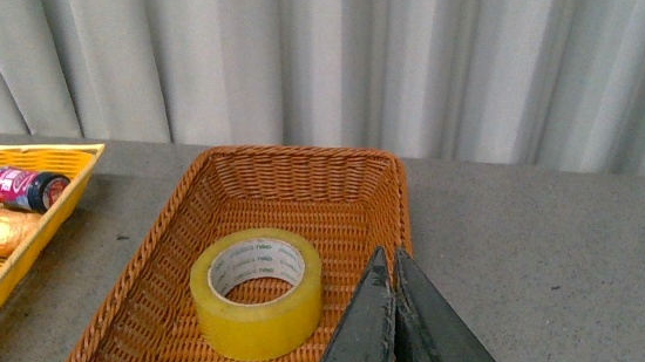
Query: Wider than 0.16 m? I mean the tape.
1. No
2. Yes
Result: 1.
